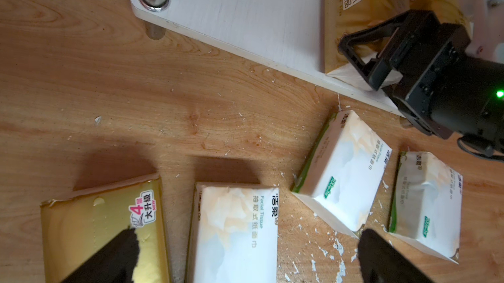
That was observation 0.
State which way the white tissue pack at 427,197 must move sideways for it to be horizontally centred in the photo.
left

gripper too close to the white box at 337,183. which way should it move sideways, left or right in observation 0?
left

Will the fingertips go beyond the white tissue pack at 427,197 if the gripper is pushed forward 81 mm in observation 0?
no

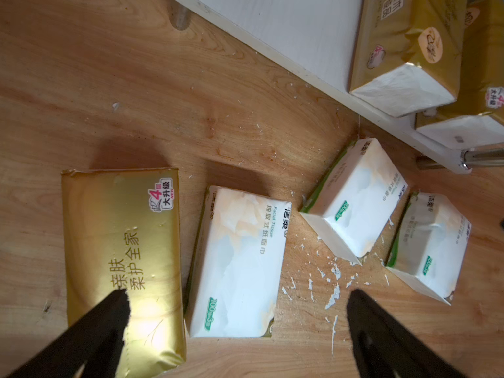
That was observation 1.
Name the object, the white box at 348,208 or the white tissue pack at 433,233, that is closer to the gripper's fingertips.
the white box

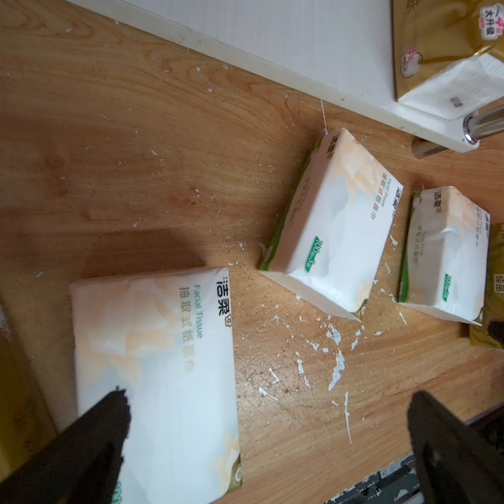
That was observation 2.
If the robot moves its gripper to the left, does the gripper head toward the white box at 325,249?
no

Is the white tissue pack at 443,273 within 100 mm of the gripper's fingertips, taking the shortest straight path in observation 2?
no

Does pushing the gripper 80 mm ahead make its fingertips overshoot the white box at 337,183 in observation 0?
no

